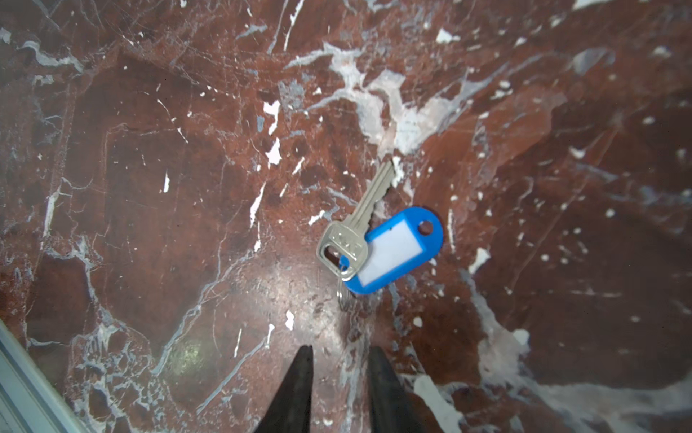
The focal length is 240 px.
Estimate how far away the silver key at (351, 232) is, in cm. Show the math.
Physical span: about 5.4 cm
Opposite edges: (332, 271), (387, 161)
Span in pixels = sqrt((387 - 332)^2 + (271 - 161)^2) = 123 px
Distance from the camera = focal length * physical span / span in pixels = 240 * 5.4 / 123 = 10.5 cm
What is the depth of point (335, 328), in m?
0.116
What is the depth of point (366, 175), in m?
0.115
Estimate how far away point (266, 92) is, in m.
0.136
